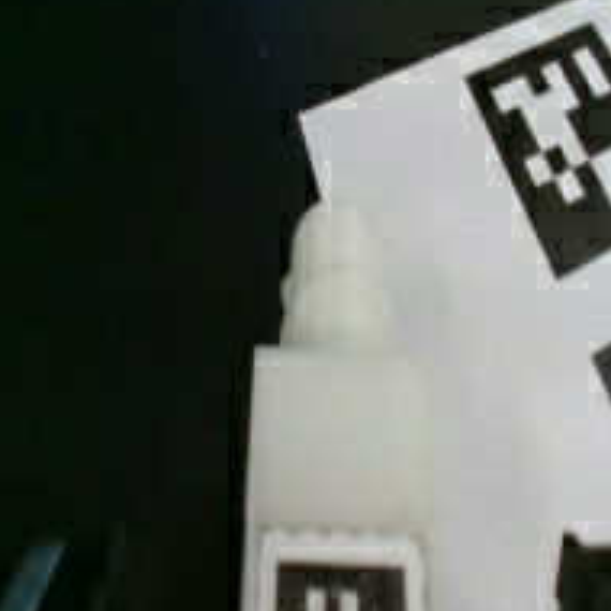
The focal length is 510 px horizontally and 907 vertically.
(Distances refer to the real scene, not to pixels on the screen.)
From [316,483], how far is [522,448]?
5.9 cm

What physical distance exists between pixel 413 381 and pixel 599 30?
12.6 cm

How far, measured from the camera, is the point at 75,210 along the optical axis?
0.474ft

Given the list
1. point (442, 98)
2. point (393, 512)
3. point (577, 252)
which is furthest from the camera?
point (442, 98)

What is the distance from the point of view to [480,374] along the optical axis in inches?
4.89

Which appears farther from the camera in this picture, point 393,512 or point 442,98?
point 442,98

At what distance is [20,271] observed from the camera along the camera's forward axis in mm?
137

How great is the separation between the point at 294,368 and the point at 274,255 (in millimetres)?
49

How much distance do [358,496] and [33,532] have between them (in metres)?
0.075

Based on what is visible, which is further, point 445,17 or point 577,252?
point 445,17

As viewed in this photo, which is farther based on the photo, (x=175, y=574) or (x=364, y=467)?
(x=175, y=574)

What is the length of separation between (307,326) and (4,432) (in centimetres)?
7.4

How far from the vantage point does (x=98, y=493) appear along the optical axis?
115 mm

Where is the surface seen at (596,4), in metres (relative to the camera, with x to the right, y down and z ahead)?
(0.100, -0.058, 0.174)

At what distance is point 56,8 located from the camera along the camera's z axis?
0.581 feet

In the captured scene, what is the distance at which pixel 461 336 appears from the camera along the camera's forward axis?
0.128 meters

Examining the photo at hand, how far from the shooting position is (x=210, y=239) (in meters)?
0.140

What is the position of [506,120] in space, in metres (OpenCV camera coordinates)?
(0.061, -0.032, 0.155)

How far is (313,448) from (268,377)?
0.036ft

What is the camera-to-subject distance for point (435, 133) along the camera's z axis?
0.153 m

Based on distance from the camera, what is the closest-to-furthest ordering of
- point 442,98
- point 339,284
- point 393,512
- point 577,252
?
1. point 393,512
2. point 339,284
3. point 577,252
4. point 442,98

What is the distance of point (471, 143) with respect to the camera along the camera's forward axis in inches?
5.97

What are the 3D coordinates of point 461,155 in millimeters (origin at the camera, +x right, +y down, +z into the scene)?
(46, -25, 150)
